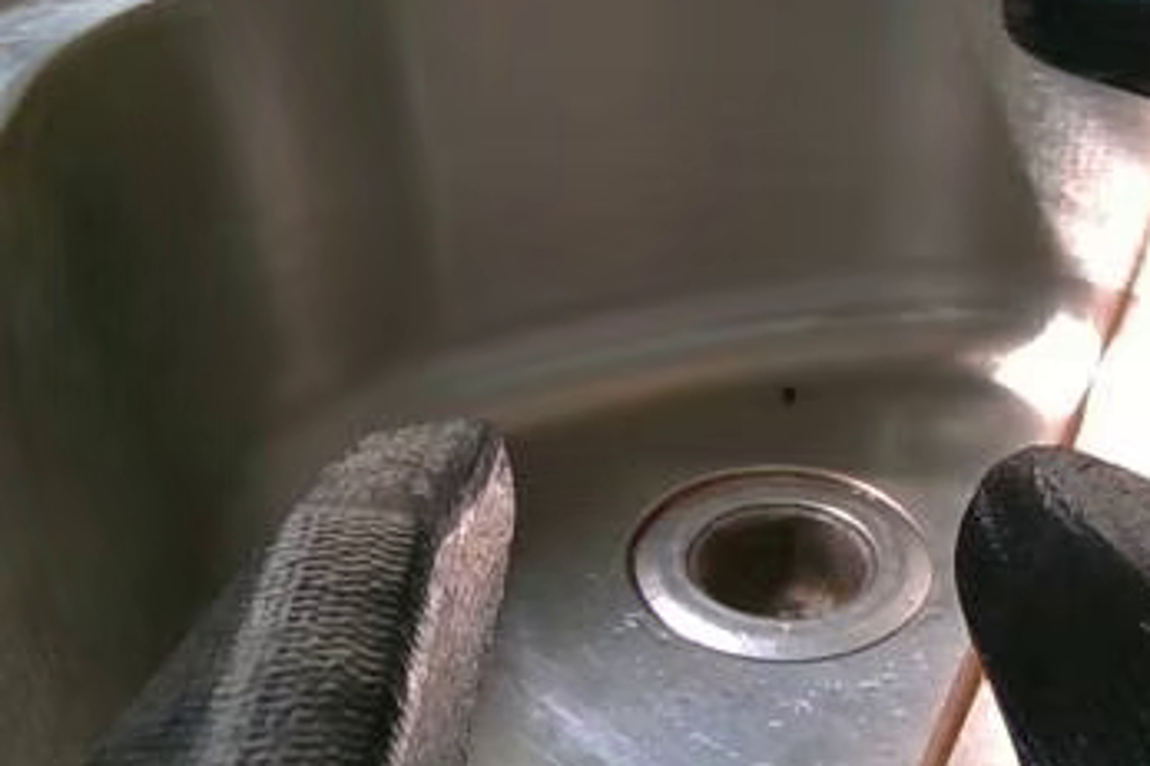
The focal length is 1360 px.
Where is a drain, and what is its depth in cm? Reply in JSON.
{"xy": [763, 562], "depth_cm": 48.8}
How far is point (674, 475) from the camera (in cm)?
52.5
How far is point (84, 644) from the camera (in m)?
0.27
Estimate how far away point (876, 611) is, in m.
0.46
